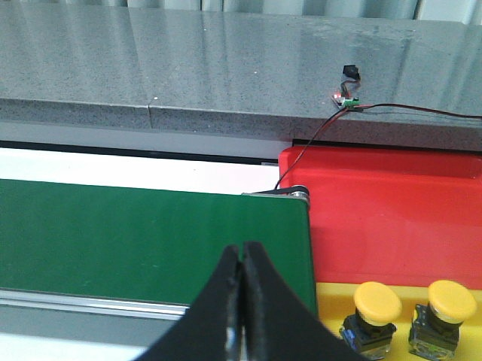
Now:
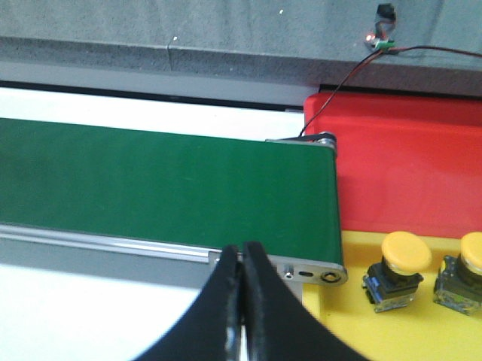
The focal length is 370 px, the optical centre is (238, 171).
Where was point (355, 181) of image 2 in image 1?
[330, 231]
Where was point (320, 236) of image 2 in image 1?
[296, 289]
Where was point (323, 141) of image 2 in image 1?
[296, 193]
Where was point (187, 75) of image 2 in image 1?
[166, 132]
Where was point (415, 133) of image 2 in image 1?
[384, 183]
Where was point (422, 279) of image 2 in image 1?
[395, 329]
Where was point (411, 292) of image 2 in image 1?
[386, 343]
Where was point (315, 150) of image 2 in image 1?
[290, 203]
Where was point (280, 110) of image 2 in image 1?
[256, 164]
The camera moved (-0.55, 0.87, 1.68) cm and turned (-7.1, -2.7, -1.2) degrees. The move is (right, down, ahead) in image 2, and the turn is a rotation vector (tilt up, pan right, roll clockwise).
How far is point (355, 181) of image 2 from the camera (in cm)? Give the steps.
In image 1: (330, 231)
Lens distortion: small
Corrected for the turn = (330, 231) rotated by (7.1, 2.7, 1.2) degrees = (347, 187)
Disparity in x = 347 − 355 = -8 px, too small to triangulate
Estimated depth ≈ 46.3 cm
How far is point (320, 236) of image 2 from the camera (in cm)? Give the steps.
In image 1: (296, 289)
Lens distortion: small
Corrected for the turn = (296, 289) rotated by (7.1, 2.7, 1.2) degrees = (310, 242)
Disparity in x = 310 − 320 = -10 px
Pixels from centre = 310 − 238 = 72 px
Depth = (focal length × move right − pixels from centre × move ahead) ÷ disparity = (370 × (-0.55) − 72 × 1.68) ÷ (-10) = (-203.5 − 120.96) ÷ (-10) = -324.46 ÷ (-10) = 32.4 cm
